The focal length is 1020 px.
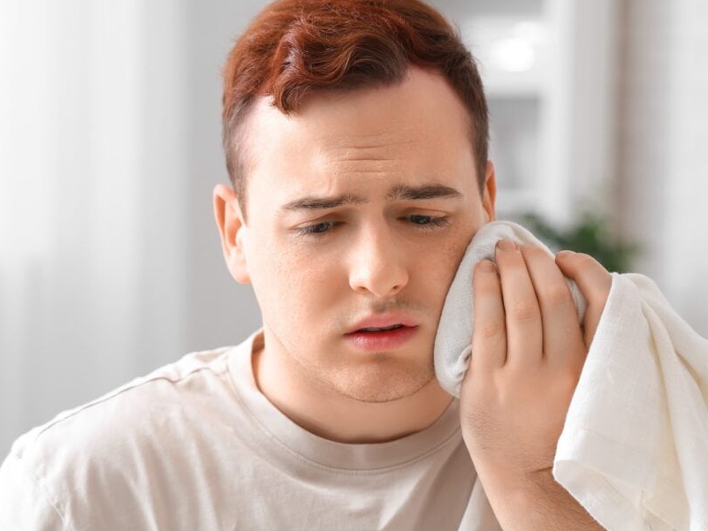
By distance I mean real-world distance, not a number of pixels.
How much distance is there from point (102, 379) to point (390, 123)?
70.1 inches

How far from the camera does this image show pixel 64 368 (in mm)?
2611

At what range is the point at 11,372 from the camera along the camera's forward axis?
7.90 feet

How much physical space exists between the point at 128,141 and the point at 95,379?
67cm

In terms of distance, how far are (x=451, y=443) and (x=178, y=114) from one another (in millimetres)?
2065

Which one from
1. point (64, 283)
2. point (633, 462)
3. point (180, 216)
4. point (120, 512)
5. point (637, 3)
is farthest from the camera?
point (637, 3)

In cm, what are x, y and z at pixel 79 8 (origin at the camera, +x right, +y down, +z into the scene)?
(-70, -66, 263)

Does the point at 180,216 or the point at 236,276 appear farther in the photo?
the point at 180,216

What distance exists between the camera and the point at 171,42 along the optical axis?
3.13 m

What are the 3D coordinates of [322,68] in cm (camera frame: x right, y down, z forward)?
(-4, -23, 117)

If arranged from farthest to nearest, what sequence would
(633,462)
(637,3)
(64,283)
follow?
(637,3)
(64,283)
(633,462)

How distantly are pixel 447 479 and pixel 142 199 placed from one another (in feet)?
6.11

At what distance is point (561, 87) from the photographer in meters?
3.66

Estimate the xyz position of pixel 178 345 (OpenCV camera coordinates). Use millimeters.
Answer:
(-547, 247, 3198)

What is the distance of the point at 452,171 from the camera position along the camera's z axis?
122cm

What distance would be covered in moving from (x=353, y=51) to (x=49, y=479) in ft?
2.06

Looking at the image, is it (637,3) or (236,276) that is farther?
(637,3)

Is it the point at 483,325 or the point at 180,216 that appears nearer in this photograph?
the point at 483,325

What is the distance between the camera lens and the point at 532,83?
379cm

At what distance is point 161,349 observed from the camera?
3.08 m

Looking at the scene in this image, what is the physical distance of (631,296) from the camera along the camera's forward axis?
1103 millimetres

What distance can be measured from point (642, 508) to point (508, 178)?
2.99 m

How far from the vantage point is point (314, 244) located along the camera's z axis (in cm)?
119
